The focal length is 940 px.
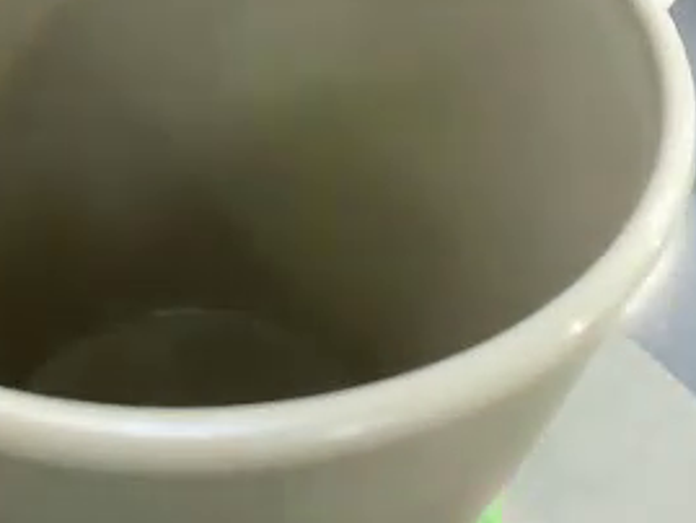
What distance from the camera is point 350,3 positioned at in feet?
0.363

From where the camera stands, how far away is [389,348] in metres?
0.137

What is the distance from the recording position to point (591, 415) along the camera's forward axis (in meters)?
1.694

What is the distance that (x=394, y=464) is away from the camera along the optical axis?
0.056 metres

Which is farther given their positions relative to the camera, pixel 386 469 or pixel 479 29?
pixel 479 29

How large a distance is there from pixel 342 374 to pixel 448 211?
0.043 meters

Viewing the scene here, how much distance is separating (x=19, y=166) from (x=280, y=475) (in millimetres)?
82

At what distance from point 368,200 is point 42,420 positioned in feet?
0.266

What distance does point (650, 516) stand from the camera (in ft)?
5.088

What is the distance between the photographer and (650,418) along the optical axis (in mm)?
1712

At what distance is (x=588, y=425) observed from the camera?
1.675 m

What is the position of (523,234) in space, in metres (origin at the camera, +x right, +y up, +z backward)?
(0.020, 0.003, -0.102)

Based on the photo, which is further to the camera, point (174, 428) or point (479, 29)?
point (479, 29)

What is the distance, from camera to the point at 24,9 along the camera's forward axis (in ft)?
0.347

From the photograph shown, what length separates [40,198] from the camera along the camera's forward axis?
0.411 feet

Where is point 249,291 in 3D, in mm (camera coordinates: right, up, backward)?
(-16, -5, -151)

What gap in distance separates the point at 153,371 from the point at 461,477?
0.308ft

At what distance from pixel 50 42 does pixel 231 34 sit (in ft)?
0.077

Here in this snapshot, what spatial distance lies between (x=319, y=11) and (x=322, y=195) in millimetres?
28

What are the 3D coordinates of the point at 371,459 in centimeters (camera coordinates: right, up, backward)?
(0.2, -1.2, -5.5)
